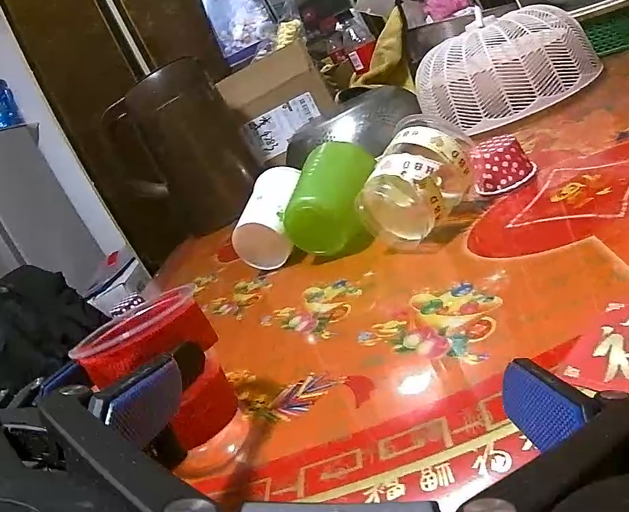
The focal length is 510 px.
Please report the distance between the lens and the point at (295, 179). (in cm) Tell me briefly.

Around 45.8 cm.

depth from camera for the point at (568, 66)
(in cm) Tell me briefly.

It's about 43.4 cm away.

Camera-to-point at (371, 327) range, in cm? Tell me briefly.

It's 28.3 cm away.

